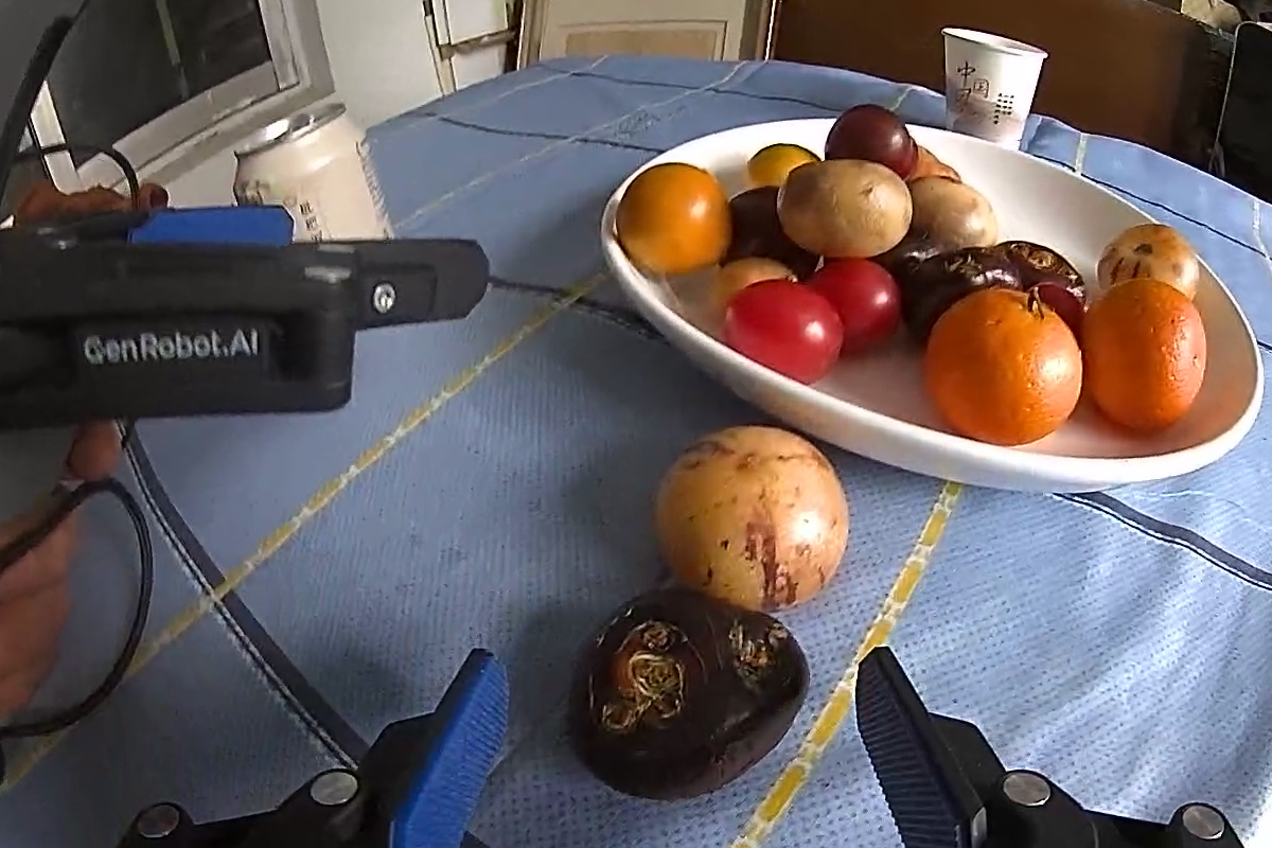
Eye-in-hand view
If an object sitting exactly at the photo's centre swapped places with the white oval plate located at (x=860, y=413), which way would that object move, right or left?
right
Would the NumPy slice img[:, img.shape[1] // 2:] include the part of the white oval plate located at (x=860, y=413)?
yes
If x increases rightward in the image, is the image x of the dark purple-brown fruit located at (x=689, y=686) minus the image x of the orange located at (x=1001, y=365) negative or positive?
negative
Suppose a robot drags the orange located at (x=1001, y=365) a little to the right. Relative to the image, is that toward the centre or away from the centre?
away from the centre
